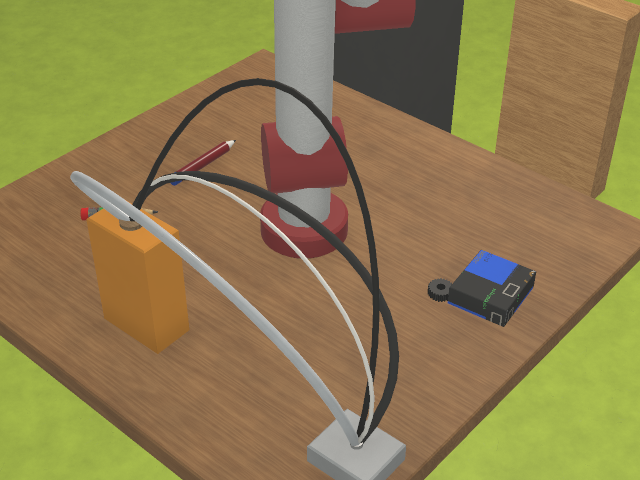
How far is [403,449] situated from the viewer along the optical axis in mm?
1042

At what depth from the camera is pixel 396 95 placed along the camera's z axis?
2733mm

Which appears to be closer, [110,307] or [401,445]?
[401,445]

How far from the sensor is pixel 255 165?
4.796 feet

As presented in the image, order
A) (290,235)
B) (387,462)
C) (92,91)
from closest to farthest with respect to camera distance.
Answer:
(387,462) → (290,235) → (92,91)

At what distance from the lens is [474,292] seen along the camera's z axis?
1.216 m

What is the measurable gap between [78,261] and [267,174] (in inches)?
10.48

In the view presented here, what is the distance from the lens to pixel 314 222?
3.461 ft

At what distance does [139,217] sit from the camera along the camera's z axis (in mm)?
1003

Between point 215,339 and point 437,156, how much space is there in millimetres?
471

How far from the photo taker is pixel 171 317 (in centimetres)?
116.4

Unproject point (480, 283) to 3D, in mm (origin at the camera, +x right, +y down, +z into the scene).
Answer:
(192, 52, 1229)

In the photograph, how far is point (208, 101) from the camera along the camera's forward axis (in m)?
0.972

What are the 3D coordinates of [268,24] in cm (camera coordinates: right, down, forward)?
(-18.9, -79.1, 377.6)

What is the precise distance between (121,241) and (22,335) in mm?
202

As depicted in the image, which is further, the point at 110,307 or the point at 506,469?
the point at 506,469

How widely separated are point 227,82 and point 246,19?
88.36 inches
